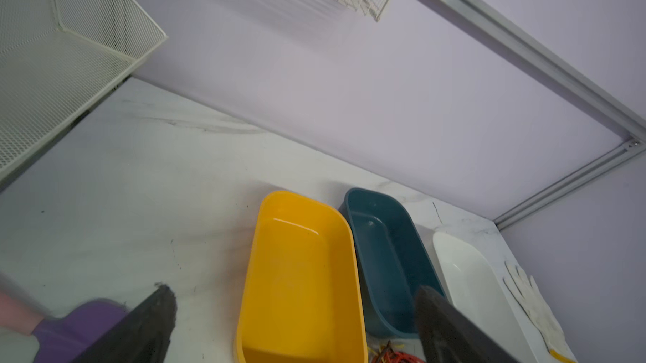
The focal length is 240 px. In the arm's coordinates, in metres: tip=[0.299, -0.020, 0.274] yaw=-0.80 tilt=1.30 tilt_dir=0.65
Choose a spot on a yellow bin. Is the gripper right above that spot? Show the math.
Yellow bin: at (300, 339)
Going straight down, the gripper lands: below the picture
Offset right in the picture ≈ 0.121 m
Offset up in the picture ≈ 0.050 m
Picture right, in the arm's axes = (cos(yaw), sin(yaw)) = (cos(-0.80), sin(-0.80)) = (0.697, -0.717)
Picture up, in the arm's axes = (-sin(yaw), cos(yaw)) = (0.717, 0.697)
Move = offset right × picture right + offset up × picture up = 0.121 × (0.697, -0.717) + 0.050 × (0.717, 0.697) = (0.120, -0.052) m
New position = tip + move = (0.299, -0.020) + (0.120, -0.052) = (0.419, -0.072) m
Length of the move = √(0.120² + (-0.052)²) = 0.131 m
Lined up (within 0.02 m)? 0.131 ≥ 0.02, so no
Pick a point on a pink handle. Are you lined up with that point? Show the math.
Pink handle: at (15, 320)
Going straight down, the gripper lands: below the picture
Offset right in the picture ≈ -0.178 m
Offset up in the picture ≈ 0.039 m
Picture right, in the arm's axes = (cos(yaw), sin(yaw)) = (cos(-0.80), sin(-0.80)) = (0.697, -0.717)
Picture up, in the arm's axes = (-sin(yaw), cos(yaw)) = (0.717, 0.697)
Move = offset right × picture right + offset up × picture up = -0.178 × (0.697, -0.717) + 0.039 × (0.717, 0.697) = (-0.096, 0.155) m
New position = tip + move = (0.299, -0.020) + (-0.096, 0.155) = (0.203, 0.135) m
Length of the move = √((-0.096)² + 0.155²) = 0.182 m
Lined up (within 0.02 m)? 0.182 ≥ 0.02, so no
